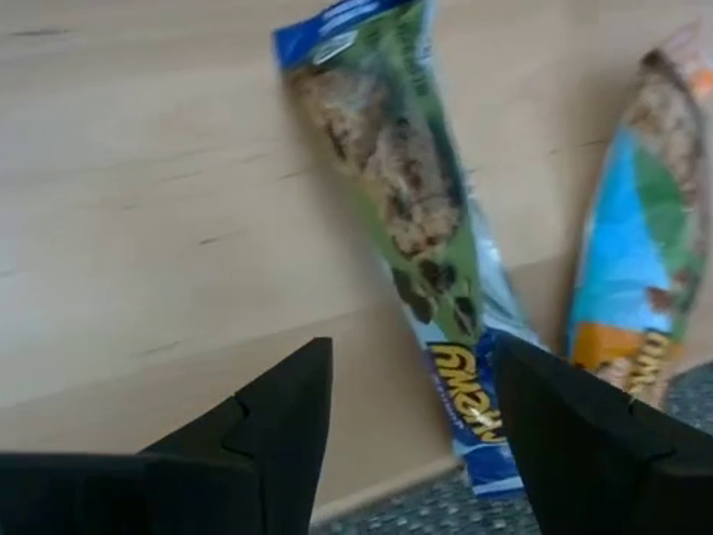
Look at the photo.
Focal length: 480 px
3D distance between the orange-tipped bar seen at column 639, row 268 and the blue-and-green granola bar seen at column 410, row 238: 0.069m
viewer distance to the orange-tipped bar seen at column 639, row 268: 0.131m
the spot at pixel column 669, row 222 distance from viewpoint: 0.131m
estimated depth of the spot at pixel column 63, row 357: 0.106m
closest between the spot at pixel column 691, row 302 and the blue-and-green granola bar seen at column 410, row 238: the blue-and-green granola bar seen at column 410, row 238
